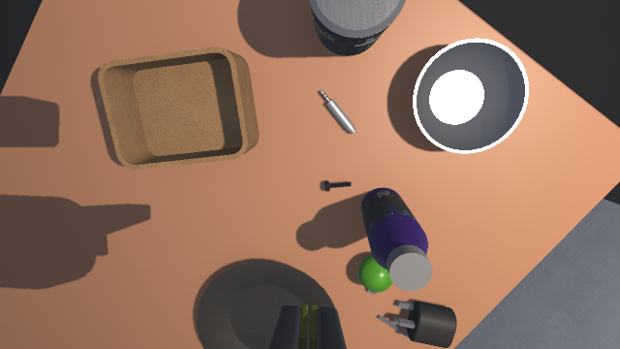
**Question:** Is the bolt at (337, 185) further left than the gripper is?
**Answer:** No

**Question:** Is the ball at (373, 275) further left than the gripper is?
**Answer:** No

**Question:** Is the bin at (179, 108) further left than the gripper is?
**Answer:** Yes

